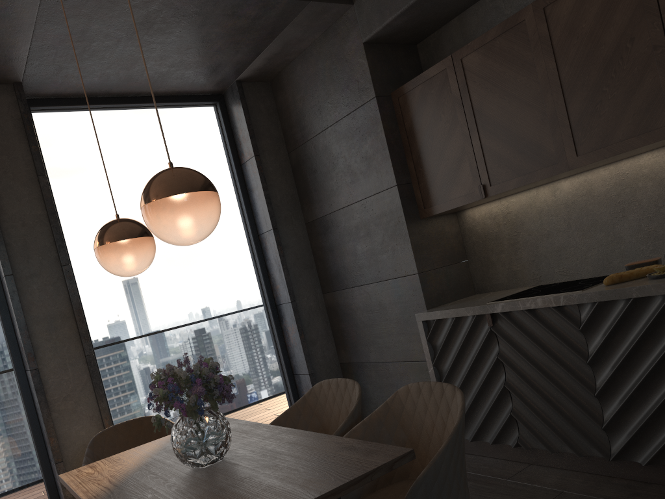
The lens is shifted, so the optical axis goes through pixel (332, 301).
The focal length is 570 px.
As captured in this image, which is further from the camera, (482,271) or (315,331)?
(315,331)

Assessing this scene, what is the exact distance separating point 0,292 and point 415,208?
277 cm

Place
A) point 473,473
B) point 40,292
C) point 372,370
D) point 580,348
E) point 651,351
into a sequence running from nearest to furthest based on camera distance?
point 651,351 → point 580,348 → point 473,473 → point 40,292 → point 372,370

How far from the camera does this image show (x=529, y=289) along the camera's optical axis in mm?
3499

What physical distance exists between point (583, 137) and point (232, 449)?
223 centimetres

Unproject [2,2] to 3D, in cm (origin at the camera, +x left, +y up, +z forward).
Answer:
(162, 147, 281)

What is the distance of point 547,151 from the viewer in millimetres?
3017

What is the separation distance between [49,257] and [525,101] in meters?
3.03

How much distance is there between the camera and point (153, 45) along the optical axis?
11.9 feet

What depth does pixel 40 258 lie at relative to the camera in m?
3.66

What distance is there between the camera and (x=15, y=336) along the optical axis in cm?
374

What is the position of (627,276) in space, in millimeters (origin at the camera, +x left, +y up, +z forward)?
(-1417, 123, 2754)

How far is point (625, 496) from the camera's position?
2669 mm

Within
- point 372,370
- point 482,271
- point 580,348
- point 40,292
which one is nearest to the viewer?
point 580,348

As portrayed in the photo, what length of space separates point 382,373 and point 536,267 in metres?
1.40

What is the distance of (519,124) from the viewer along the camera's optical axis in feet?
10.2

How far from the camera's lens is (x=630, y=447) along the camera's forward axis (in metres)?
2.76

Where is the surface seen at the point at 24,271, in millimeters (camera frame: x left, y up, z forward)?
(1936, 190, 3603)

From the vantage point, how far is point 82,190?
13.5 feet

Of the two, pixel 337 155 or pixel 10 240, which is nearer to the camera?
pixel 10 240

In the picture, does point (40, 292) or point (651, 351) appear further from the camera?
point (40, 292)

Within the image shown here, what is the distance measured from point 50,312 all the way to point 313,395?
1925 millimetres

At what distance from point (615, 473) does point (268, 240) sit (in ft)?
9.76
